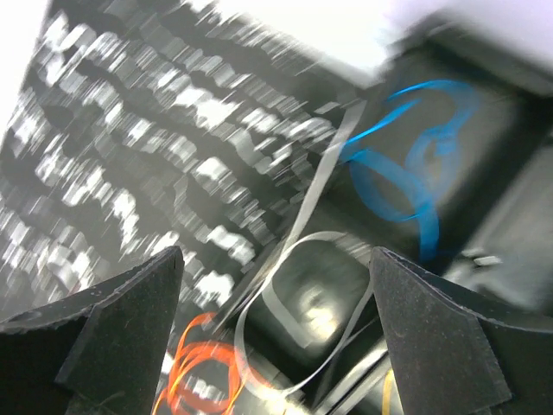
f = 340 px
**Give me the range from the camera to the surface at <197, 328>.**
39.0 centimeters

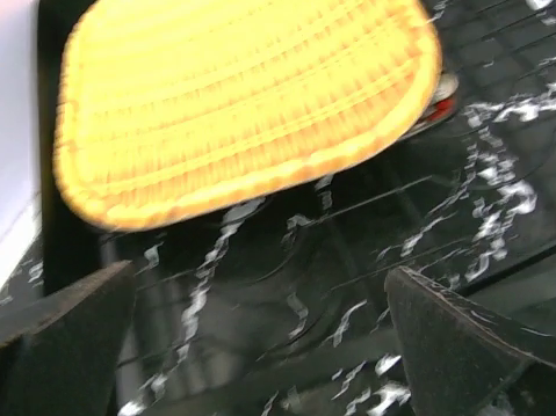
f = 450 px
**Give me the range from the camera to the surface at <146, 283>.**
24.9 centimeters

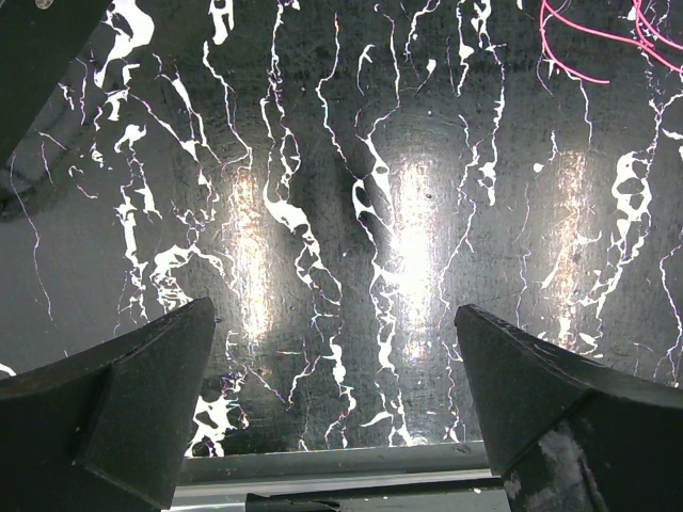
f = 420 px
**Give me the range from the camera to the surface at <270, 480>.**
31.6 centimeters

